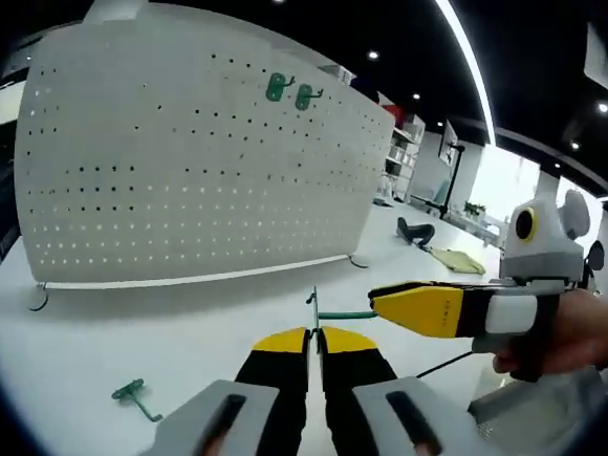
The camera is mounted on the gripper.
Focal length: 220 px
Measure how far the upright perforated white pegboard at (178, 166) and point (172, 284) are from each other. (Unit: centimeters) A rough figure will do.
19 cm
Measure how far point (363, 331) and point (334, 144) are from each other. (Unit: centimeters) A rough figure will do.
33 cm
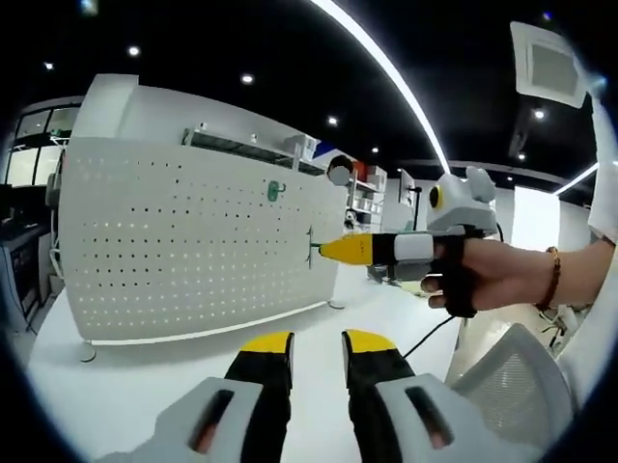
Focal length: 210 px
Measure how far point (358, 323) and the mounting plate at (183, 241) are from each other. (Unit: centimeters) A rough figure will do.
47 cm
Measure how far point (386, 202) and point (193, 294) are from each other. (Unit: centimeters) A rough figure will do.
558 cm
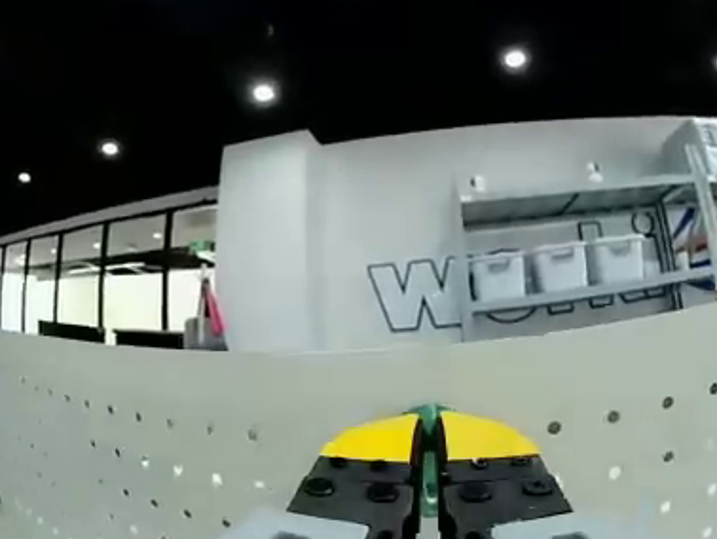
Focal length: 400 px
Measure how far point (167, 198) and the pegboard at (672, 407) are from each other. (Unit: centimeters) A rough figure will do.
444 cm
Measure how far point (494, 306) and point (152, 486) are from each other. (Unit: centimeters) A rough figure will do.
196 cm
